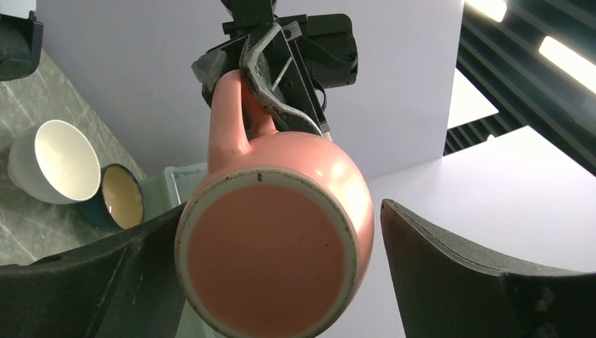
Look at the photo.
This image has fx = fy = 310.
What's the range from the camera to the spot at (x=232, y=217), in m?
0.091 m.

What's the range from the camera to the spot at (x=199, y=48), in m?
0.607 m.

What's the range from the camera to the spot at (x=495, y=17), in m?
2.483 m.

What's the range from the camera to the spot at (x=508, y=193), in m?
0.918 m.

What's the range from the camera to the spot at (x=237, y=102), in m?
0.122 m.

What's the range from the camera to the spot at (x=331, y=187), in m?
0.091 m.

